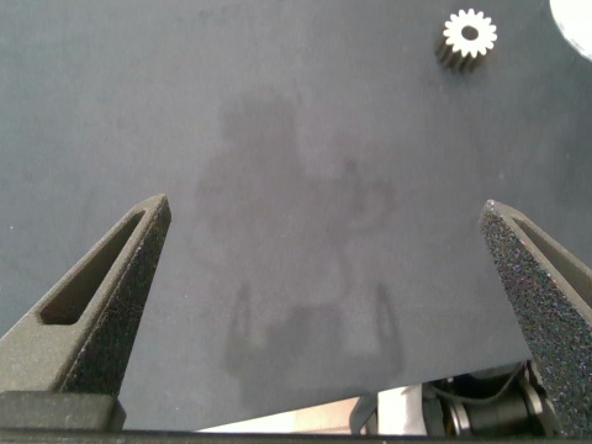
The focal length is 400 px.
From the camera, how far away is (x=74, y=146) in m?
0.341

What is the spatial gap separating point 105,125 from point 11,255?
0.133m

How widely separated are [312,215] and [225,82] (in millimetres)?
142

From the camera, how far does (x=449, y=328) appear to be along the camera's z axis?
313 millimetres

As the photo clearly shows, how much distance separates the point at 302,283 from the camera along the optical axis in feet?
1.051

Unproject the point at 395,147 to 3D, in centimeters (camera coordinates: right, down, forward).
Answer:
(8.4, -6.3, 34.0)

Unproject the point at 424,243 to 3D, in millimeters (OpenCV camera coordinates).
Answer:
(104, 18, 325)

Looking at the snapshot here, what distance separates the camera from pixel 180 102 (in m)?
0.348

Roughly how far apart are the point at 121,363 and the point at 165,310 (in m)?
0.241

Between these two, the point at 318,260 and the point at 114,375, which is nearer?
the point at 114,375

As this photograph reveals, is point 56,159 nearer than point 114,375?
No

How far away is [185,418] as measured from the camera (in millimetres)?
303

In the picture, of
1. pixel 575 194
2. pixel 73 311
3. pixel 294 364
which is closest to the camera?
pixel 73 311

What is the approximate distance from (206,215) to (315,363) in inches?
5.78

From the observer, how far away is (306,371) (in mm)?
308

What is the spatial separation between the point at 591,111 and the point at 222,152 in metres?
0.318

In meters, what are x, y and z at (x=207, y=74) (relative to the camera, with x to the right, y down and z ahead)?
(-0.078, -0.131, 0.353)

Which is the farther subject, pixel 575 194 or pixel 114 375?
pixel 575 194

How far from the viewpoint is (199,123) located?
34.5cm

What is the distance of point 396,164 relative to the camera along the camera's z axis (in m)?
0.337

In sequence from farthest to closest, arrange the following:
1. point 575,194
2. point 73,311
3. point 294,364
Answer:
point 575,194 → point 294,364 → point 73,311

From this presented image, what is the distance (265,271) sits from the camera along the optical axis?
0.322 meters

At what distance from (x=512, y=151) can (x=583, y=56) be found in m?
0.113
